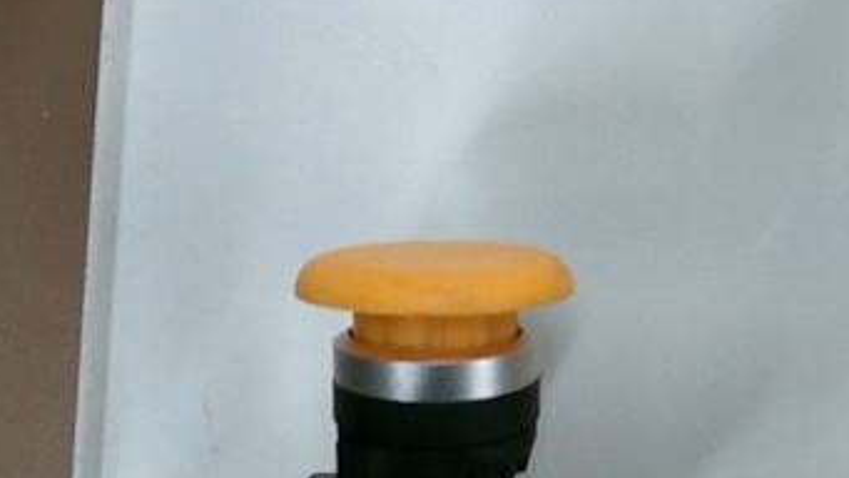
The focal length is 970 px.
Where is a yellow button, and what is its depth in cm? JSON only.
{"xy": [429, 299], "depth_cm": 12.9}
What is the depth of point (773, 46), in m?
0.205
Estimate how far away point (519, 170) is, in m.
0.211
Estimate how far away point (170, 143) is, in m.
0.215
